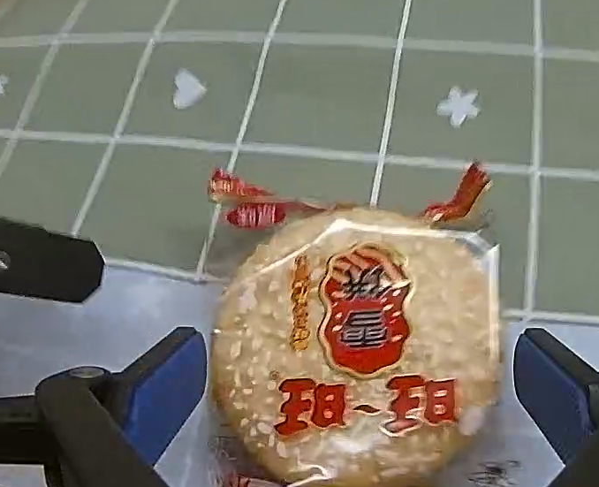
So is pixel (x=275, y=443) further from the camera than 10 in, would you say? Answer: no
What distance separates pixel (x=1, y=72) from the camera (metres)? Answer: 0.272 m
